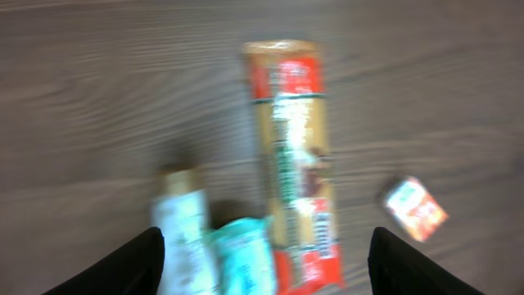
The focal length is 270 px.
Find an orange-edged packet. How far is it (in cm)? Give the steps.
Pixel: (412, 205)
Edges: (395, 186), (433, 231)
Span in pixels = sqrt((433 - 395)^2 + (231 - 186)^2) = 59 px
Actual span: about 7.4 cm
Depth = focal length * actual span / span in pixels = 270 * 7.4 / 59 = 33.9 cm
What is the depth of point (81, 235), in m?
0.317
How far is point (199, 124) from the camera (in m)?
0.332
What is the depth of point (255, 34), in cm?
33.9
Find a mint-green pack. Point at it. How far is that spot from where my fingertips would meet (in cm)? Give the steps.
Where the fingertips would meet: at (260, 242), depth: about 9.5 cm
Mint-green pack: at (241, 242), depth: about 30.9 cm
Forward = object depth - fingertip depth = 30.9 - 9.5 = 21.4 cm
Right of the fingertips: about -2.5 cm
Down from the fingertips: about 7.6 cm
Straight-line distance = sqrt(forward^2 + right^2 + down^2) = sqrt(21.4^2 + (-2.5)^2 + 7.6^2) = 22.8 cm
